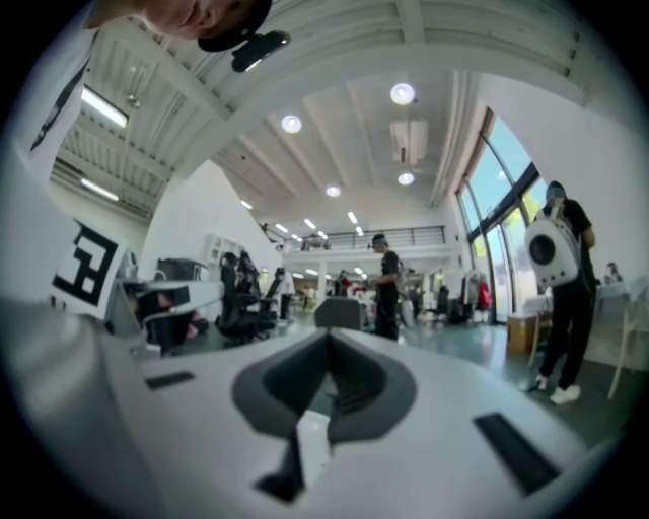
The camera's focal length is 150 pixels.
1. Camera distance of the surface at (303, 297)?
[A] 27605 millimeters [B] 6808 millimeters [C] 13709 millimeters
[B] 6808 millimeters
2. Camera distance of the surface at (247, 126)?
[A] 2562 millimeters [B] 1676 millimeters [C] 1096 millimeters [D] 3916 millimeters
[C] 1096 millimeters
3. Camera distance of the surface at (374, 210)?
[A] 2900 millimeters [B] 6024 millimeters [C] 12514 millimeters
[B] 6024 millimeters
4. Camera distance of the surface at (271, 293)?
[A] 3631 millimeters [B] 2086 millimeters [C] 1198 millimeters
[B] 2086 millimeters
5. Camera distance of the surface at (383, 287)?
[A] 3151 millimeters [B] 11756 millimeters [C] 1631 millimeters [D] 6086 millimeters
[C] 1631 millimeters
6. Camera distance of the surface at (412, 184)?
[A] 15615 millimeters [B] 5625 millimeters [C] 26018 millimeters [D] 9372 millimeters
[B] 5625 millimeters
